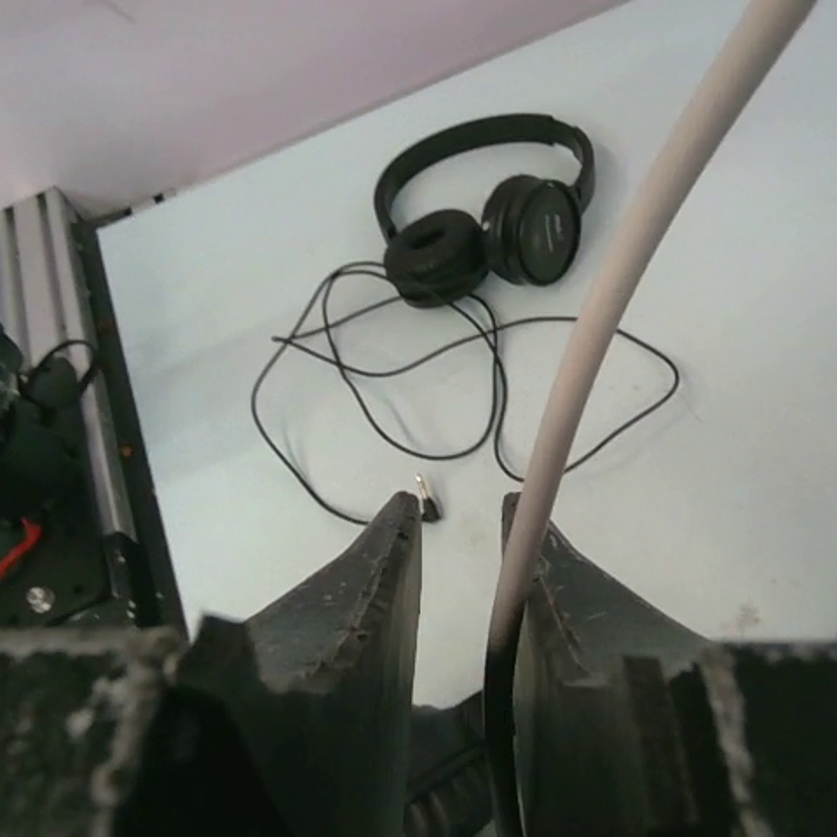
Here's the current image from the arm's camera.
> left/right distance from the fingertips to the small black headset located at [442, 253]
It's 0.011 m to the left.
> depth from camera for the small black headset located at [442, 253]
It's roughly 0.468 m from the lens.
